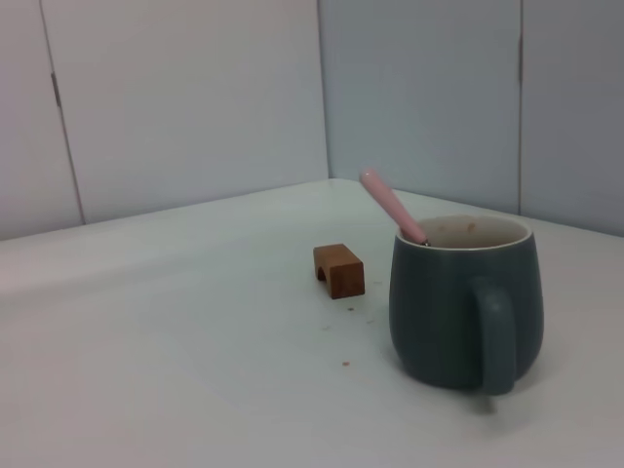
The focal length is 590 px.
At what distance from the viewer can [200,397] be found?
0.363 meters

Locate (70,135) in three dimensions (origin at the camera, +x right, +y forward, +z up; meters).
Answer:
(-0.346, 0.831, 0.140)

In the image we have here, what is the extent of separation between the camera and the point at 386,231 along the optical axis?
2.245 ft

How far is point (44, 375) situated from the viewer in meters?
0.407

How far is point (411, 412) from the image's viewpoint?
1.079 feet

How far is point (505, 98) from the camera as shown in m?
0.682

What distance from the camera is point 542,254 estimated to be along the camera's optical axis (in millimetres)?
561

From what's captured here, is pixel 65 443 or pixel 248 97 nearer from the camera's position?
pixel 65 443

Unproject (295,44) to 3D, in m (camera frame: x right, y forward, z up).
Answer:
(-0.036, 0.946, 0.305)

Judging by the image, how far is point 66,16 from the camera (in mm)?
795

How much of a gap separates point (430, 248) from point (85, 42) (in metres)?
0.679

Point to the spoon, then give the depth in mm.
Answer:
(390, 205), 362 mm

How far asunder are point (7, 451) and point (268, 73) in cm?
72.4

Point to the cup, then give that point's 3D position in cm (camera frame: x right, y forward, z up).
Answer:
(463, 299), at (7.7, 31.4, -3.4)

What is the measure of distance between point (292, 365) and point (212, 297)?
0.509 ft

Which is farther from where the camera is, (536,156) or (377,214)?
(377,214)

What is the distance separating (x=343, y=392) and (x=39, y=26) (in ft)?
2.241

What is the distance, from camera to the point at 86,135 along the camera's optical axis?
0.840 meters

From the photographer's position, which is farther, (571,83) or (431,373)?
(571,83)
